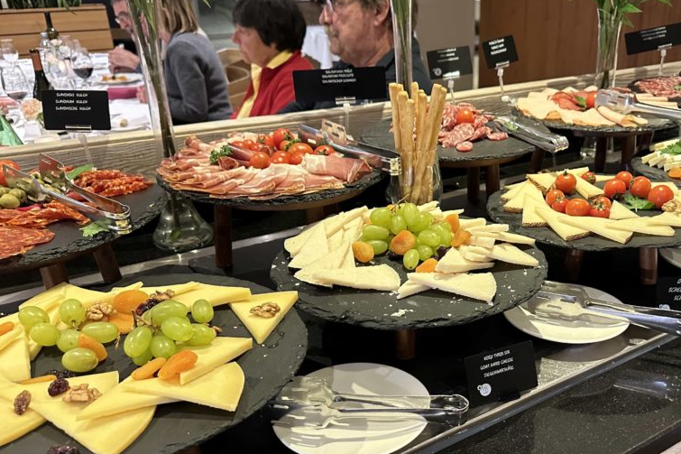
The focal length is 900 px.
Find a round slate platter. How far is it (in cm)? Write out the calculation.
Pixel: (410, 306)
Edge pixels: (279, 289), (536, 292)
Apparent span = sqrt((536 - 279)^2 + (292 - 289)^2) = 257 px
Physical span: about 29.1 cm
Depth = focal length * physical span / apparent span = 900 * 29.1 / 257 = 101.9 cm
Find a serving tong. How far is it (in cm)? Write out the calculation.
Pixel: (327, 413)
Edge pixels: (271, 401), (465, 408)
Apparent span = sqrt((465 - 271)^2 + (408 - 401)^2) = 194 px
Physical span: about 21.2 cm
Depth = focal length * physical span / apparent span = 900 * 21.2 / 194 = 98.4 cm
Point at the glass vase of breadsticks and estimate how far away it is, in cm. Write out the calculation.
Pixel: (417, 142)
Edge pixels: (417, 83), (418, 205)
Apparent span = sqrt((418 - 417)^2 + (205 - 83)^2) = 122 px
Physical span: about 17.2 cm
Depth = focal length * physical span / apparent span = 900 * 17.2 / 122 = 126.9 cm
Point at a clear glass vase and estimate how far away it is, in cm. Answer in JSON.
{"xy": [177, 207], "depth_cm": 139.2}
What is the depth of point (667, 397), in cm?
109.0
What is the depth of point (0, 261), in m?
1.039
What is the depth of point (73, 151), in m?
1.374
